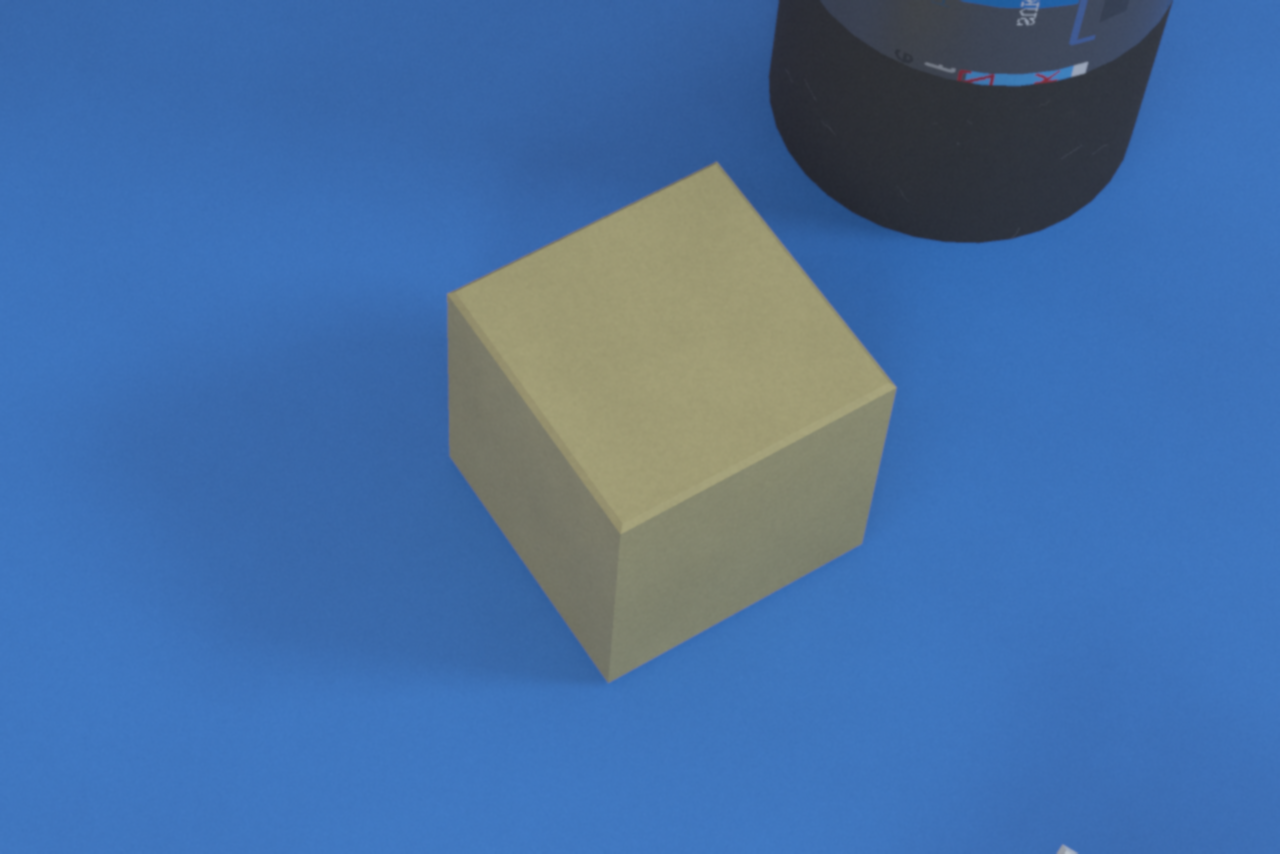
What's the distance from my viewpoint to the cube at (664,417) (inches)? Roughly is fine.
16 inches.
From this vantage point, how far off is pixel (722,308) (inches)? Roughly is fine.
16 inches.
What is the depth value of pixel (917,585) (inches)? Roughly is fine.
17 inches.
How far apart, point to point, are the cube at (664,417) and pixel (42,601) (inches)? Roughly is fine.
4 inches.
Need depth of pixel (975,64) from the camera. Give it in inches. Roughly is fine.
17 inches.
